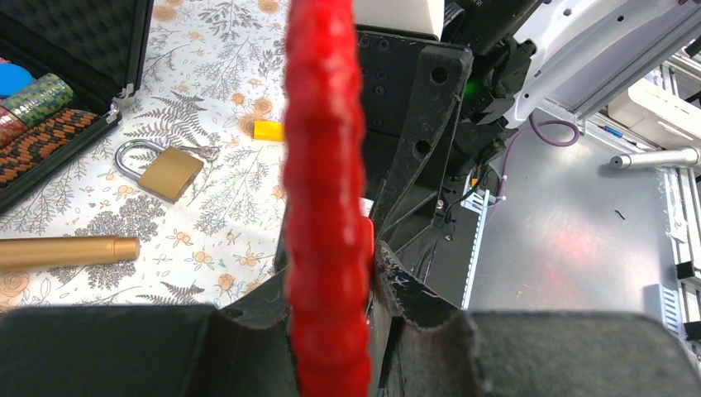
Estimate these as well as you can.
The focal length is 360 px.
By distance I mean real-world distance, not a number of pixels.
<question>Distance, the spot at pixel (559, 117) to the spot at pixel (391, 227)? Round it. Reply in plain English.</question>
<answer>Roughly 71 centimeters in a straight line.</answer>
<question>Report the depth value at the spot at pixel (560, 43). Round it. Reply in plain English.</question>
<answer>It's about 31 centimeters away.</answer>
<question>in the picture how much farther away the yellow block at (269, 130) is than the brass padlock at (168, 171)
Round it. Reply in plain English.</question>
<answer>That's about 7 centimeters.</answer>
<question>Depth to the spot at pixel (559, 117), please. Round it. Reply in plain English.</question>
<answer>I'd say 74 centimeters.</answer>
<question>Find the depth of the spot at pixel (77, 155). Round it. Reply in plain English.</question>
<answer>45 centimeters, roughly.</answer>
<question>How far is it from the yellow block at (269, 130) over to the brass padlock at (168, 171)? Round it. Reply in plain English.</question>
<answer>Around 15 centimeters.</answer>
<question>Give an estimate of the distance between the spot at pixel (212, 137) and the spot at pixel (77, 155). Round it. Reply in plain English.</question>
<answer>It comes to 16 centimeters.</answer>
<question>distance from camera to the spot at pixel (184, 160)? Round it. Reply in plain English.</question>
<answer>The depth is 47 centimeters.</answer>
